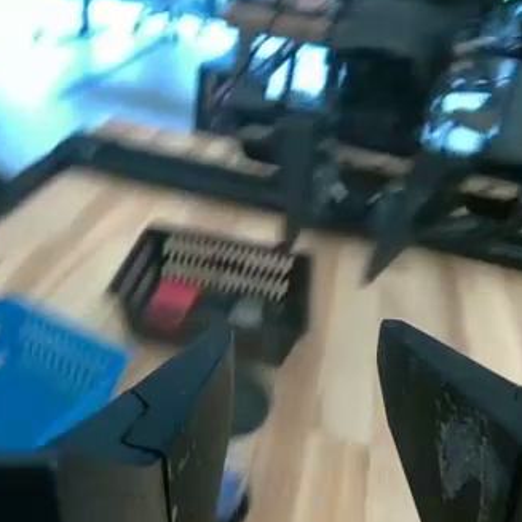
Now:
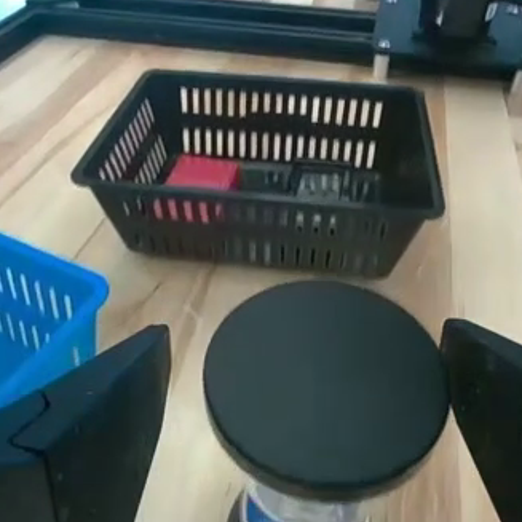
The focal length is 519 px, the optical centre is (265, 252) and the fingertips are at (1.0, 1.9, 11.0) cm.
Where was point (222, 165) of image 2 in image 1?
[189, 287]
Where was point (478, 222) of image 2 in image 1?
[345, 335]
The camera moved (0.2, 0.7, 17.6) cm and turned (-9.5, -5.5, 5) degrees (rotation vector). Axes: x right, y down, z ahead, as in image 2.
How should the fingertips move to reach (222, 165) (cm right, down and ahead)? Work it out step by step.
In image 1: (189, 287)
Lens distortion: small
Without the rotation = (189, 287) rotated by (9.5, 5.5, -5) degrees = (239, 205)
Disparity in y = 205 − 165 = 40 px
Pixels from centre = 205 − 252 = -47 px
Depth = (focal length × move down − pixels from centre × move ahead) / disparity = (519 × 0.7 − (-47) × 17.6) / 40 = (363.3 − (-827.2)) / 40 = 1190.5 / 40 = 29.8 cm
Right of the camera = (x − centre x) × depth / focal length = (222 − 265) × 29.8 / 519 = -2.5 cm
Down from the camera = (y − centre y) × depth / focal length = (165 − 252) × 29.8 / 519 = -5.0 cm
Offset = (right, down, depth) − fingertips = (-2.5, -5.0, 29.8) − (1.0, 1.9, 11.0) = (-3.5, -6.9, 18.8) cm
Would the fingertips close on that exact spot? no
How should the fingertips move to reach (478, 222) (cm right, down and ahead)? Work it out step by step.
In image 1: (345, 335)
Lens distortion: small
Without the rotation = (345, 335) rotated by (9.5, 5.5, -5) degrees = (399, 240)
Disparity in x = 399 − 478 = -79 px
Pixels from centre = 399 − 265 = 134 px
Depth = (focal length × move right − pixels from centre × move ahead) / disparity = (519 × 0.2 − 134 × 17.6) / (-79) = (103.8 − 2358.4) / (-79) = -2254.6 / (-79) = 28.5 cm
Right of the camera = (x − centre x) × depth / focal length = (478 − 265) × 28.5 / 519 = 11.7 cm
Down from the camera = (y − centre y) × depth / focal length = (222 − 252) × 28.5 / 519 = -1.6 cm
Offset = (right, down, depth) − fingertips = (11.7, -1.6, 28.5) − (1.0, 1.9, 11.0) = (10.7, -3.5, 17.5) cm
Would the fingertips close on that exact spot? no
